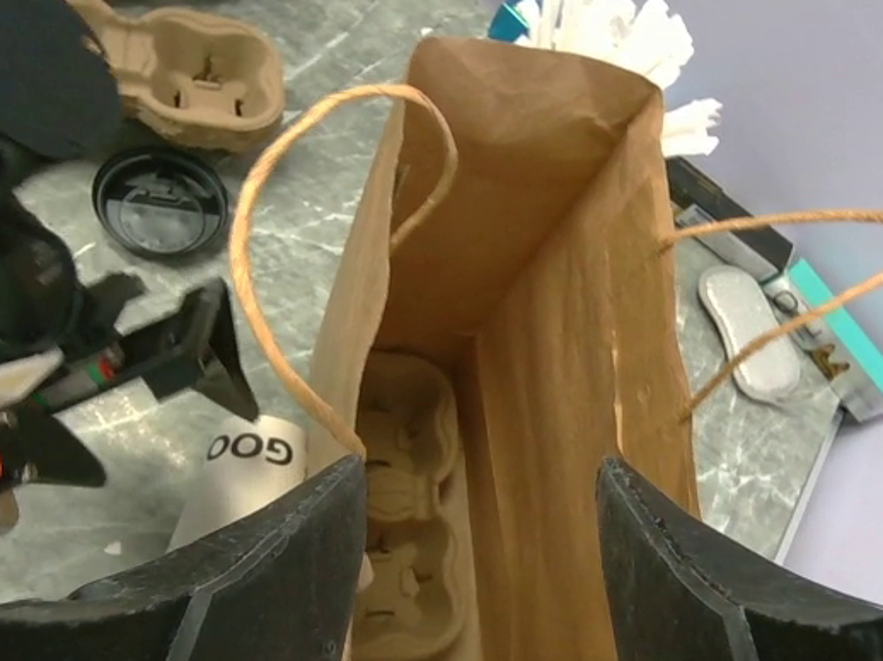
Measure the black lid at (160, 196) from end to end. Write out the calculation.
Physical span ≈ 8.6 cm
Opposite edges: (160, 149), (160, 258)
Span in pixels = 258 - 149 = 109 px
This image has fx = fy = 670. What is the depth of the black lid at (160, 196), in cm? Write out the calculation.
Distance from the camera = focal length × physical span / span in pixels = 670 × 8.6 / 109 = 52.9 cm
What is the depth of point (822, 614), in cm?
6.4
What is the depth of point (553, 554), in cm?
36.6
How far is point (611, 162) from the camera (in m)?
0.334
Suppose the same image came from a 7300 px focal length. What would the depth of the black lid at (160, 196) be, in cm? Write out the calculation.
Distance from the camera = focal length × physical span / span in pixels = 7300 × 8.6 / 109 = 576.0 cm
